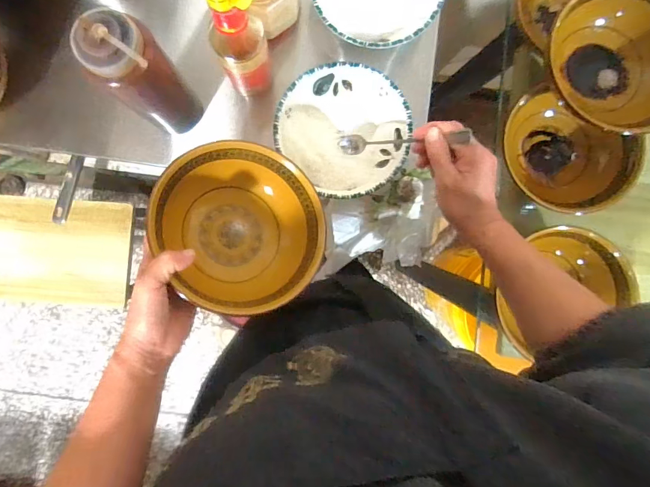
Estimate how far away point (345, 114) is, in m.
0.505
